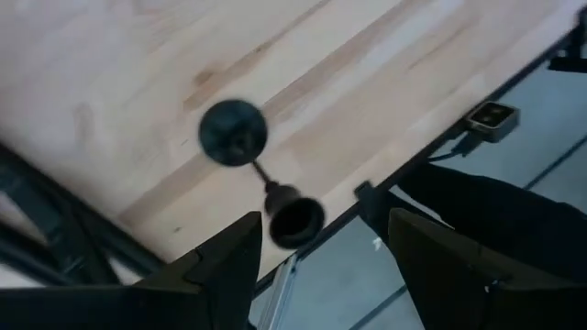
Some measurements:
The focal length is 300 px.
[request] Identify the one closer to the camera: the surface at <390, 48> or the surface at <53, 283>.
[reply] surface at <53, 283>
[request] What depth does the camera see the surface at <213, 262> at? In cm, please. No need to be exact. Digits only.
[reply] 7
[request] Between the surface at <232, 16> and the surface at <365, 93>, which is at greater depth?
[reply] surface at <365, 93>
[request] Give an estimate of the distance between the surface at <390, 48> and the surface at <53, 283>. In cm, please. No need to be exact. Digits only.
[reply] 40
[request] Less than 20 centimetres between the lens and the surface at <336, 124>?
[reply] No.
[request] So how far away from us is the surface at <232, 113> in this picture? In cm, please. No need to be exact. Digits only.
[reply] 28
